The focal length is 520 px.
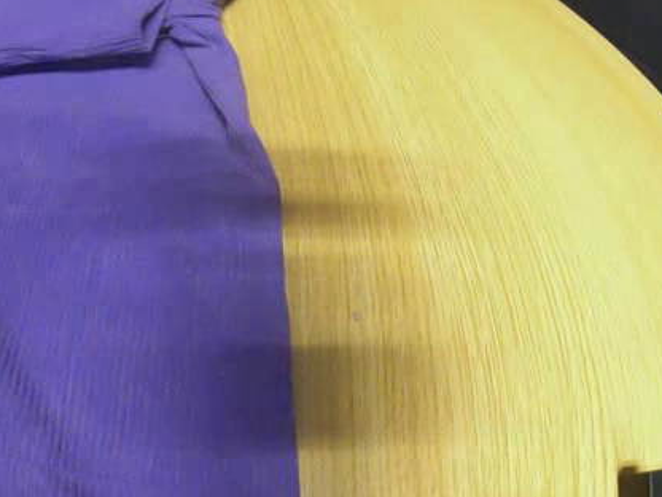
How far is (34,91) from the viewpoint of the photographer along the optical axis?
0.224m

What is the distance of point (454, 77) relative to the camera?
296mm

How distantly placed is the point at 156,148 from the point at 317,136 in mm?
73

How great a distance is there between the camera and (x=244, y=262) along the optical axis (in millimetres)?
185

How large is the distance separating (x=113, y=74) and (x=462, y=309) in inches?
8.16

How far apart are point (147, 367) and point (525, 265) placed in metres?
0.162

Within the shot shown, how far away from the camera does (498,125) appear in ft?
0.897

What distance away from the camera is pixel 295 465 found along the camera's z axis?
146 millimetres

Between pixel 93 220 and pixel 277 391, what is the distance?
0.331 feet

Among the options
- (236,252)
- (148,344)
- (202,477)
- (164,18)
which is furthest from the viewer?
(164,18)

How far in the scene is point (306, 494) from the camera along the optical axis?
143 millimetres

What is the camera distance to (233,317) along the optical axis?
17.1 centimetres

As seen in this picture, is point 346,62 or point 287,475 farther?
point 346,62

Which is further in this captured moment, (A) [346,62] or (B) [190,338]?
(A) [346,62]

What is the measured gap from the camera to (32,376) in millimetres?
140

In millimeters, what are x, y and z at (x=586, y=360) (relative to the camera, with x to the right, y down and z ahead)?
(111, 43, 195)

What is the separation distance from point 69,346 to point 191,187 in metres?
0.087

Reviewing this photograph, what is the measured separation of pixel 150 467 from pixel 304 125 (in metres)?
0.182

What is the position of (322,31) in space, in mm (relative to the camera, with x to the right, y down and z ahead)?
(6, -160, 306)

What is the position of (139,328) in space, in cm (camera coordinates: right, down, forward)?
(-6.3, 2.9, 16.0)

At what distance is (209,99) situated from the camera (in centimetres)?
23.6

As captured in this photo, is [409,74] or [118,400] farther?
[409,74]

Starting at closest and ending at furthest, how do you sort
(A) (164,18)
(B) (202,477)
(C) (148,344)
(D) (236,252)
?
(B) (202,477), (C) (148,344), (D) (236,252), (A) (164,18)
